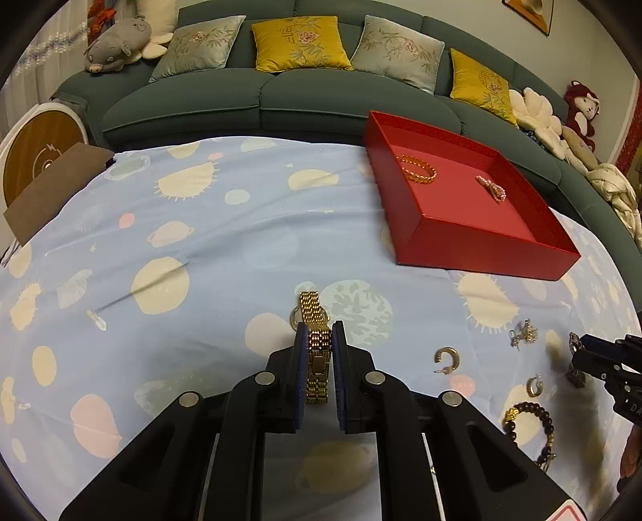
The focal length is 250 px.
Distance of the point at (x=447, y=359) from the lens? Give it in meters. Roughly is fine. about 0.14 m
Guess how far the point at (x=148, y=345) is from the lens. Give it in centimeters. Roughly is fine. about 12 cm
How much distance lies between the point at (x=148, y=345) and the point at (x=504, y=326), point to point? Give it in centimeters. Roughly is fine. about 26 cm
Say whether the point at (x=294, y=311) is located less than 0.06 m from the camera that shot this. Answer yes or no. no
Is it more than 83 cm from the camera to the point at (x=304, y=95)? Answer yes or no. no
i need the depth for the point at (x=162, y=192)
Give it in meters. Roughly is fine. about 0.21 m
